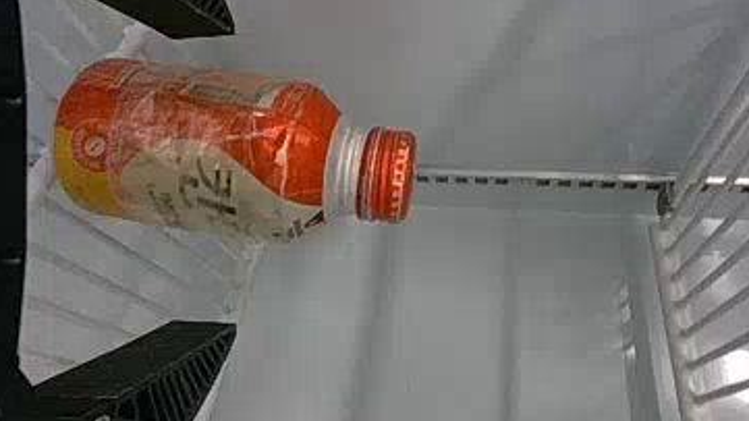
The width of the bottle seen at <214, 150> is 6.0 centimetres.
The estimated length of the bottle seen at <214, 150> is 12.7 centimetres.
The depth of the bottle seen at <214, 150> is 15.3 centimetres.
